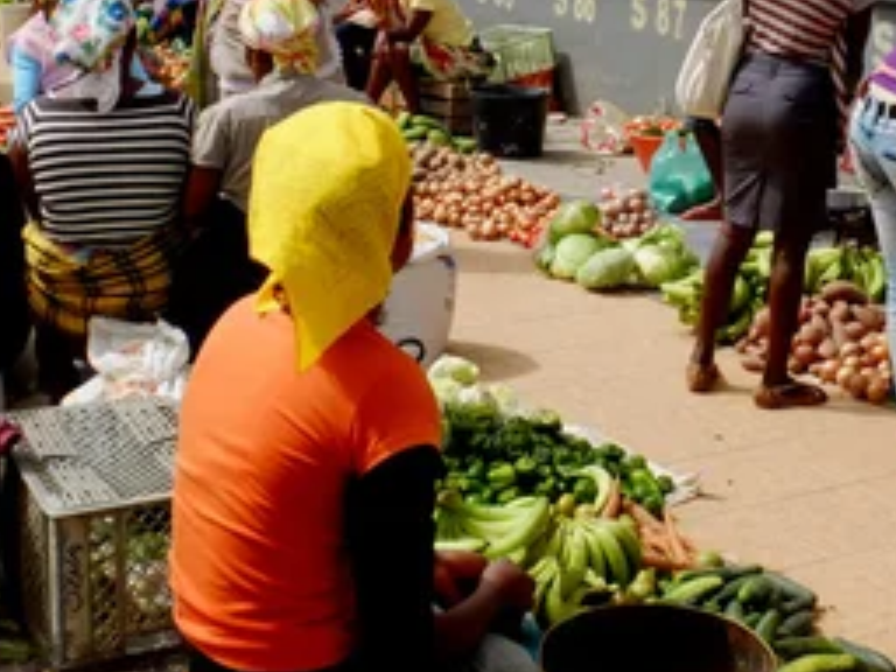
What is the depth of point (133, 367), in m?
5.023
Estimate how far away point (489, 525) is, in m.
4.348
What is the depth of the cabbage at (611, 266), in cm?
746.9
